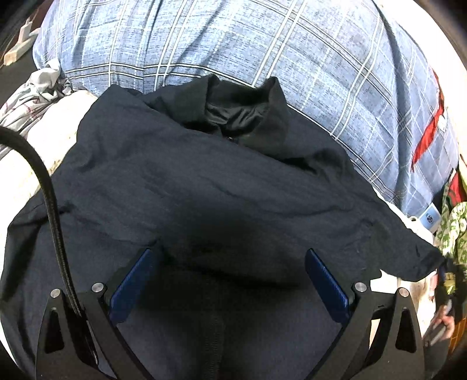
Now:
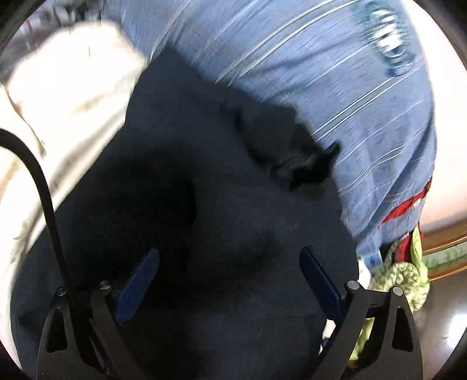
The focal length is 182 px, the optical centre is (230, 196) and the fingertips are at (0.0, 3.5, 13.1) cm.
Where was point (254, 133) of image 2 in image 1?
[177, 106]
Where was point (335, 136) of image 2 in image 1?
[276, 75]
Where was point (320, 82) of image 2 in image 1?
[227, 42]
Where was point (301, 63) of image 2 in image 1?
[201, 39]
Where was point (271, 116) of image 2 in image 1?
[186, 87]
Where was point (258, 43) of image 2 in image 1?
[164, 47]
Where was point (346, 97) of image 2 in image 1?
[260, 40]
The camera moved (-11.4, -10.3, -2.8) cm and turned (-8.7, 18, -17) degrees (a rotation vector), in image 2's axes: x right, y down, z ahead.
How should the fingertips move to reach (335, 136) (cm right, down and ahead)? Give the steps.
In image 1: (276, 75)
Lens distortion: too large to triangulate
Estimated depth ≈ 25.7 cm
Right of the camera ≈ 17.6 cm
Down from the camera ≈ -10.2 cm
From the fingertips = (right, down, depth) - fingertips = (17.6, -10.2, 25.7) - (0.0, 3.5, 13.1) = (17.6, -13.7, 12.6) cm
Is that point where the fingertips would close? no
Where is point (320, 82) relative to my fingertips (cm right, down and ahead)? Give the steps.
In image 1: (227, 42)
Lens distortion: too large to triangulate
Estimated depth ≈ 19.1 cm
Right of the camera ≈ 12.5 cm
Down from the camera ≈ -15.7 cm
From the fingertips = (right, down, depth) - fingertips = (12.5, -15.7, 19.1) - (0.0, 3.5, 13.1) = (12.5, -19.2, 6.0) cm
Is that point where the fingertips would close? no
